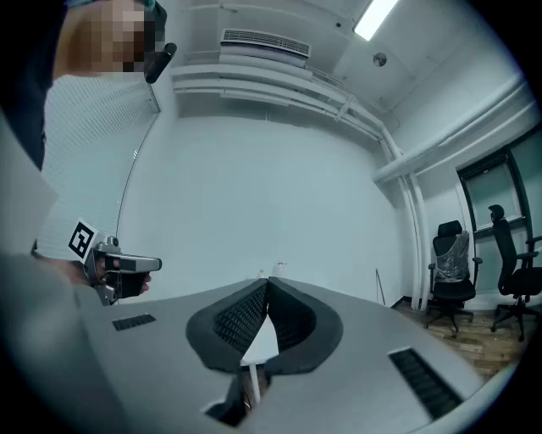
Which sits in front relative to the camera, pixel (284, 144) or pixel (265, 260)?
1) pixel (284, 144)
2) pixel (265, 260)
2
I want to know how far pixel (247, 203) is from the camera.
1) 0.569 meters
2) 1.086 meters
2
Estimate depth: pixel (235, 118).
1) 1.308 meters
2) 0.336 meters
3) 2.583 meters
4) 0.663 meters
1
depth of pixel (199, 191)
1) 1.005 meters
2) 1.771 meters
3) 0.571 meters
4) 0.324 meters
1
